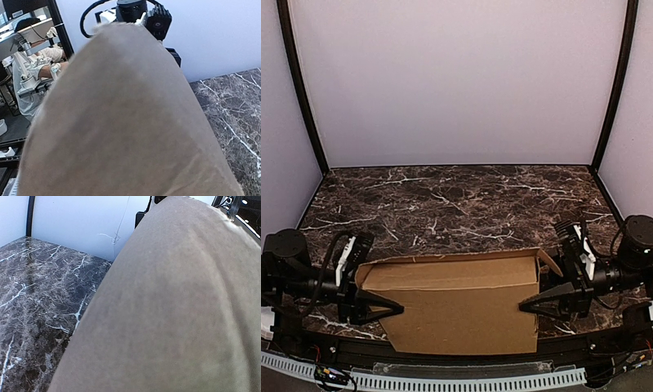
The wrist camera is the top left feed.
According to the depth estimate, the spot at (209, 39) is 28.0 inches from the camera.
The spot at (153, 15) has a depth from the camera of 9.6 inches.
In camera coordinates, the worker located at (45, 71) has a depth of 46.8 inches.
